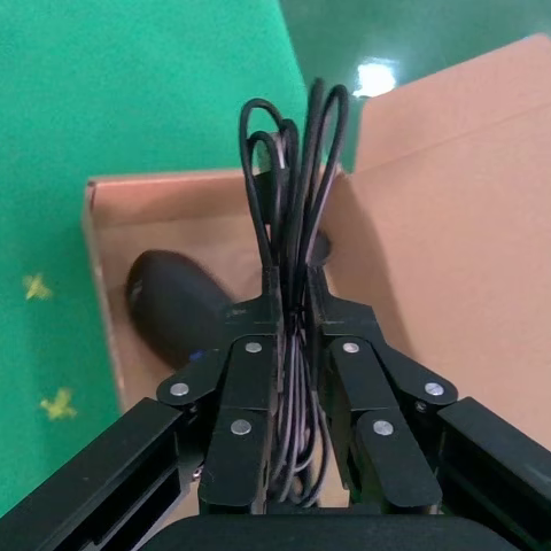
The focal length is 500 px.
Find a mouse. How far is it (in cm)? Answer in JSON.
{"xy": [172, 304], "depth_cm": 30.1}
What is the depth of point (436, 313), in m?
0.331
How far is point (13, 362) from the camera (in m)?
0.284
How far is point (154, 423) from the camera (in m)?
0.091
